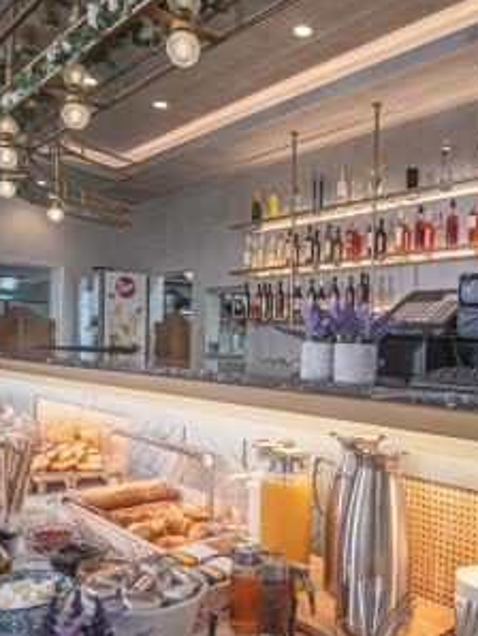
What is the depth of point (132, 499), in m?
1.733
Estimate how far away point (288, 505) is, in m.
1.297
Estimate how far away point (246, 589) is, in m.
1.082
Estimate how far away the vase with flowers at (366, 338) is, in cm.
129.0
